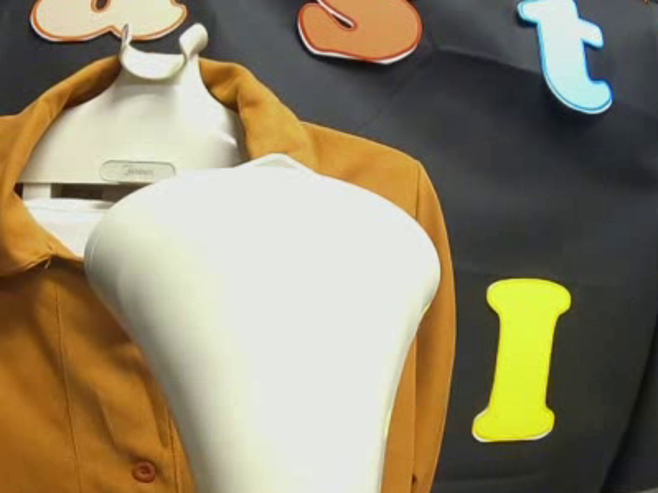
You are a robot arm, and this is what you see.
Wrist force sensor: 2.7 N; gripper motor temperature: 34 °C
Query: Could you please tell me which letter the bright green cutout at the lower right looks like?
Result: It's yellow, and looks like an I
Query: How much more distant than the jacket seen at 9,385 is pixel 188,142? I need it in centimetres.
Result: I'd say 6.7 centimeters.
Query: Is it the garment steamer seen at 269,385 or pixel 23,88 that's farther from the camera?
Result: Pixel 23,88.
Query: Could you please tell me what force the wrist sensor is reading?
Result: 2.7 N
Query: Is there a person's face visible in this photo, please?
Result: No, there is no face visible in the photo.
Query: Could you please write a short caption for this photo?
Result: Garment hanging by colorful letters
